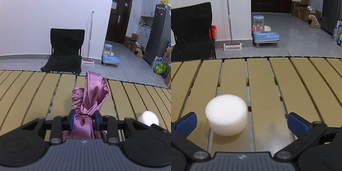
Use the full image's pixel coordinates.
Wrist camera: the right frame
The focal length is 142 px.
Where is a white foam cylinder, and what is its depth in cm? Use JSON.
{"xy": [226, 115], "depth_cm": 18.4}
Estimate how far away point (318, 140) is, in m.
0.070
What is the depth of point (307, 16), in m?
2.692
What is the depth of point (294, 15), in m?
3.195
